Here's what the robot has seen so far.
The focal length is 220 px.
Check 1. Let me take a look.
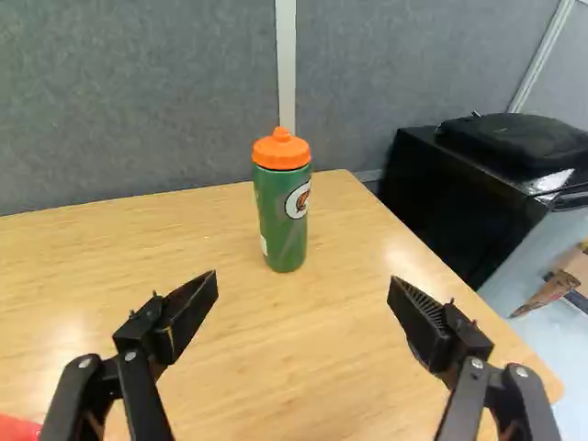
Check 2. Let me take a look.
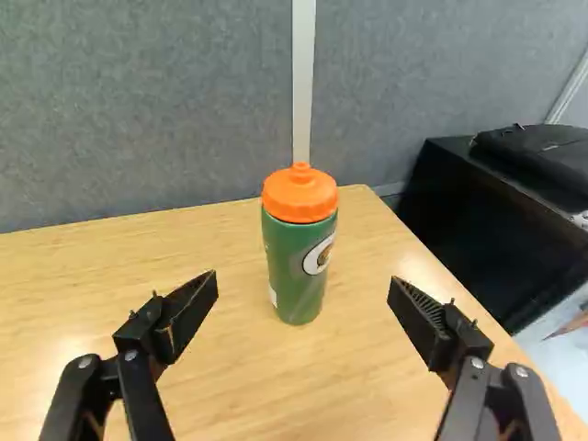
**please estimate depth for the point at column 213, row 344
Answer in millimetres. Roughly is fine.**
288 mm

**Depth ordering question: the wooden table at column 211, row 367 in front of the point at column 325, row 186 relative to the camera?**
no

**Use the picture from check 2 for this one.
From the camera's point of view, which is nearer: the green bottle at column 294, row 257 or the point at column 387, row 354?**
the green bottle at column 294, row 257

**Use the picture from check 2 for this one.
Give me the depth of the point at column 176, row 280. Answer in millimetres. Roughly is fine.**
358 mm

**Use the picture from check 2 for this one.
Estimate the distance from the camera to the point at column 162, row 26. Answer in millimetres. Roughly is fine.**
327 mm

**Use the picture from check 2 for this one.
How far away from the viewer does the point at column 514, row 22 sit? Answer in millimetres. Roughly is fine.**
457 mm

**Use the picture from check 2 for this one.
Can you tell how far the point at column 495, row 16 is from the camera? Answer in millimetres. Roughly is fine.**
440 mm

